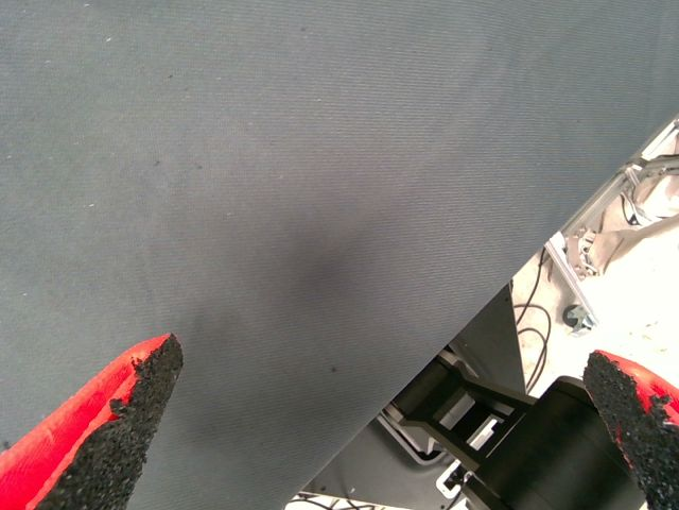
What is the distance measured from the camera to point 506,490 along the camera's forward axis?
1.261 ft

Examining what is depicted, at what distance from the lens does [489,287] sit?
0.595 ft

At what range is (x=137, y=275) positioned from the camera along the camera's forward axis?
135 millimetres

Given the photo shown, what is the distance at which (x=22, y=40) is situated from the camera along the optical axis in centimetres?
12.1

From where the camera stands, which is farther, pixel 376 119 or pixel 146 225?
pixel 376 119

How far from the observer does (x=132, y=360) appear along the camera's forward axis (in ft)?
0.264

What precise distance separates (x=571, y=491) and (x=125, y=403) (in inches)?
16.58

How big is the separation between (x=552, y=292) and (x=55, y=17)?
3.966 feet

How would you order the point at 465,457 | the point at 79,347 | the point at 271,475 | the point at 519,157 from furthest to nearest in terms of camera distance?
the point at 465,457, the point at 519,157, the point at 271,475, the point at 79,347

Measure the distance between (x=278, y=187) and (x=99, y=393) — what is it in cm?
9.3

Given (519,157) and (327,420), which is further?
(519,157)

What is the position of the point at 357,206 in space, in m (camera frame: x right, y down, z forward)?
(0.004, -0.020, 0.158)

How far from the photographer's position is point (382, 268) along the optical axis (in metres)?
0.164

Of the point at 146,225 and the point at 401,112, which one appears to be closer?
the point at 146,225

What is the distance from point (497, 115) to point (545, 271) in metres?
1.060

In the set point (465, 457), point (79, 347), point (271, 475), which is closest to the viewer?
point (79, 347)

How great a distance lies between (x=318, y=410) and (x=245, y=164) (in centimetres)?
9.6

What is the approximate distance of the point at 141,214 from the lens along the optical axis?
134 millimetres

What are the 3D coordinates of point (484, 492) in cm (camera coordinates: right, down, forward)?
(13.3, 22.6, 39.6)

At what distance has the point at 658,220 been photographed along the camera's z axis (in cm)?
116.0

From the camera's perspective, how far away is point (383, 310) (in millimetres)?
165

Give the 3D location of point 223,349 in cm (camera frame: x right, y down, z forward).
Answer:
(-4.4, 3.2, 14.6)

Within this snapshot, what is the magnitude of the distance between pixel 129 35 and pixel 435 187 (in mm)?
120
